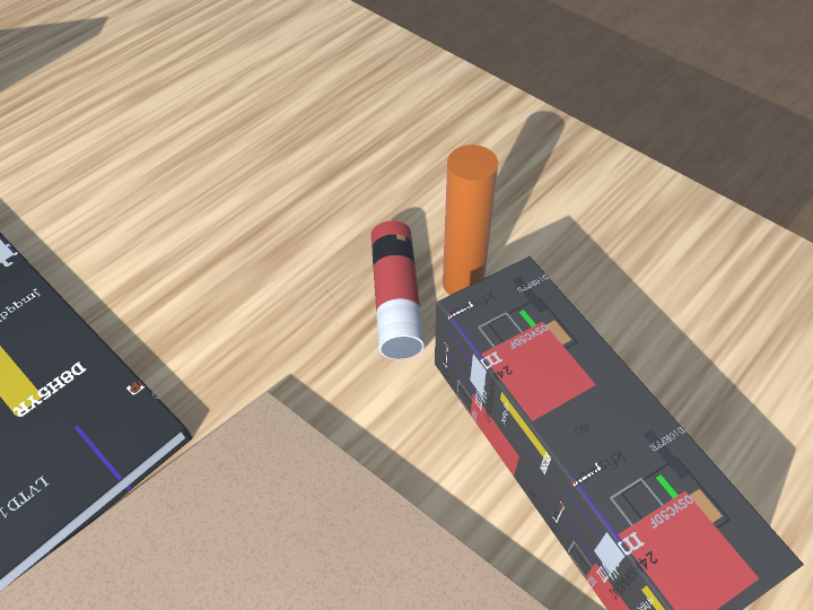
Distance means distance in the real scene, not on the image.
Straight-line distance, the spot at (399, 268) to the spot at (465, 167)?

6.9 centimeters.

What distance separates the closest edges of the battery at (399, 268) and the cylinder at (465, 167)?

1.4 centimeters.

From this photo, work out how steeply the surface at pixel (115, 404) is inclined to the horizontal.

0 deg.

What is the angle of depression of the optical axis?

55 deg.

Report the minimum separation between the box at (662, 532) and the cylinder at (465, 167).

2.3 centimeters.

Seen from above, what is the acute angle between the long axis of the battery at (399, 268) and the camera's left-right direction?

85 deg.

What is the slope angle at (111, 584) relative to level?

15 deg.

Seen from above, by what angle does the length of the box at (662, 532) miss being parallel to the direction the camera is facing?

29 deg.

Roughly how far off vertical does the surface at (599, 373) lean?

90 deg.

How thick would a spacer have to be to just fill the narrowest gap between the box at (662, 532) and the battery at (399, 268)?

0.6 centimeters.

